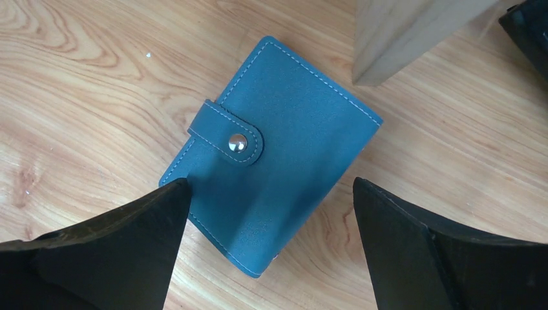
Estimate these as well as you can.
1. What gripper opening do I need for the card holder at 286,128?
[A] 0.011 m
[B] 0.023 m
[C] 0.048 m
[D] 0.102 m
D
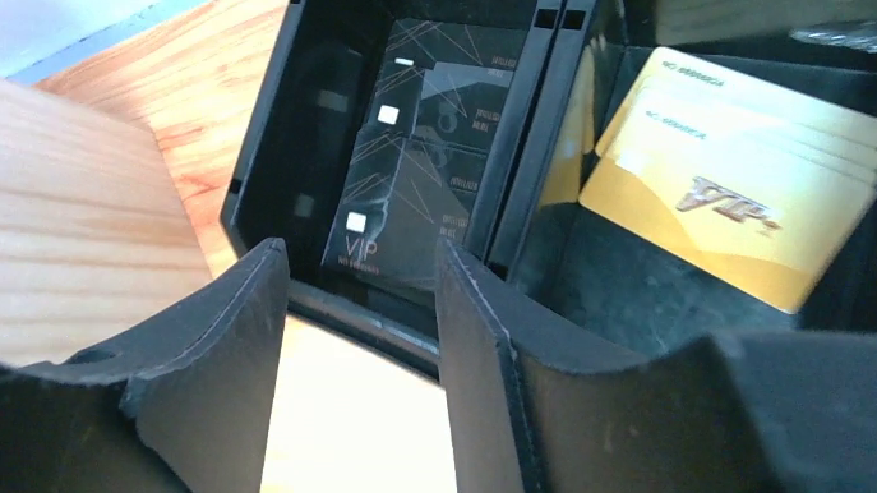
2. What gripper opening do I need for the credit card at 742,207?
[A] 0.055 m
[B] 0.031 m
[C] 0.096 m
A
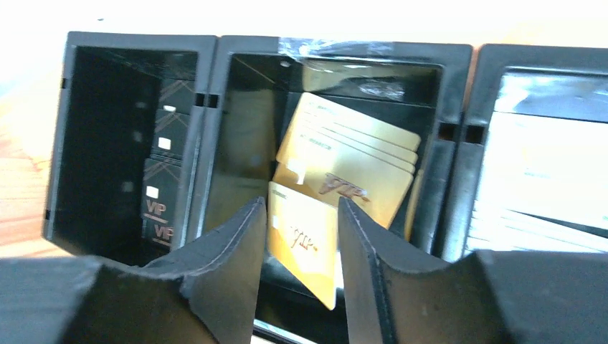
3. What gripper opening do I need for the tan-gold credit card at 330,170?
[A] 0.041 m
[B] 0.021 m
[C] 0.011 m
A
